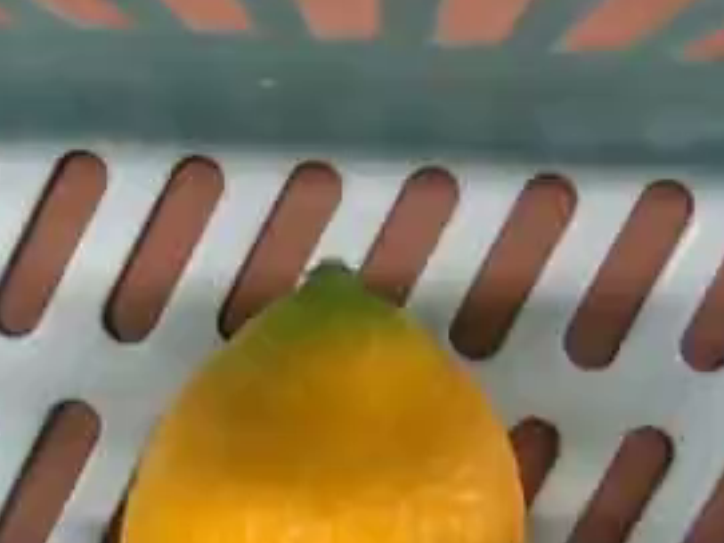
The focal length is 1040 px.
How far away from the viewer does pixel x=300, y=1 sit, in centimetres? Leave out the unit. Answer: 14.0
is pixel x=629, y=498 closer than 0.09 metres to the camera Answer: no
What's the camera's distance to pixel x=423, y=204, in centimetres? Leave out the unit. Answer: 19.3
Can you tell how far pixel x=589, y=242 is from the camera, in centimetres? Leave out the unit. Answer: 19.3
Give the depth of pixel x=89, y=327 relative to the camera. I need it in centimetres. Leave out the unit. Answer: 19.6
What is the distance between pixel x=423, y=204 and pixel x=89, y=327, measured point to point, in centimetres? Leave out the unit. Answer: 6.7
